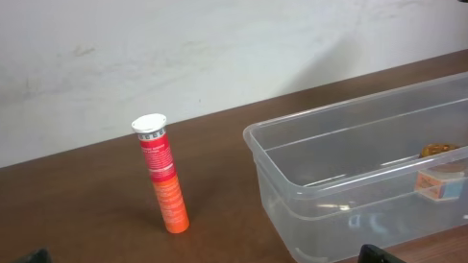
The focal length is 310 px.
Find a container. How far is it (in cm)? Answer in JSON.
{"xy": [339, 162], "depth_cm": 38.6}
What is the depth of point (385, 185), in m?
0.248
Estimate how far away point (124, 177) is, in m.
0.489
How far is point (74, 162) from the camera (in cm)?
56.4
